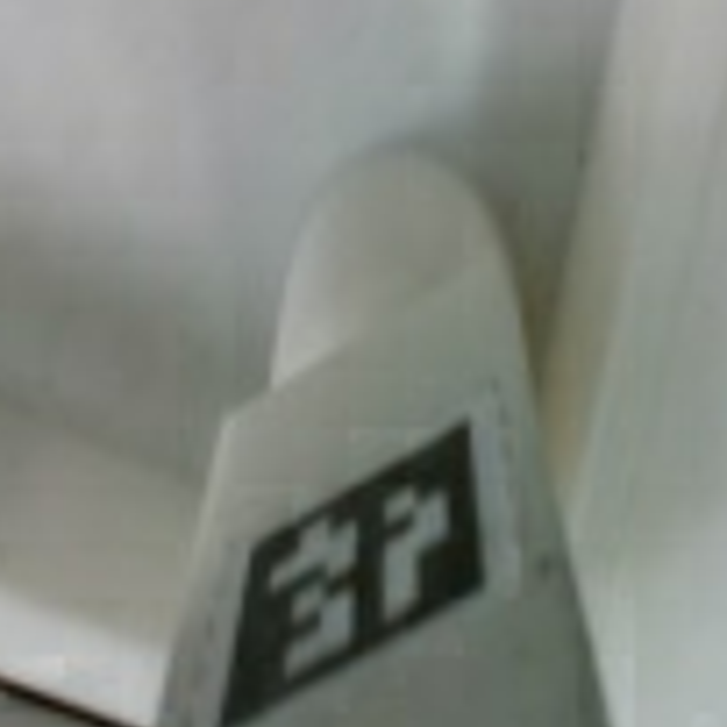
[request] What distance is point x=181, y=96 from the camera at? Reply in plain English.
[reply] About 15 cm.
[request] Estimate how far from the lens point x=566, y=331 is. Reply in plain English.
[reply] Close to 15 cm.
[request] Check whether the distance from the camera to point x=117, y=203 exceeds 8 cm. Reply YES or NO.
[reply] YES
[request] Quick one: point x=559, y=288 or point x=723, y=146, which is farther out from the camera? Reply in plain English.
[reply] Point x=559, y=288 is the more distant one.
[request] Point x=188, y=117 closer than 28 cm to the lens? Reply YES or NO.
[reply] YES
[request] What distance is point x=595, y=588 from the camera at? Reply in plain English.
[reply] The camera is 13 cm from point x=595, y=588.
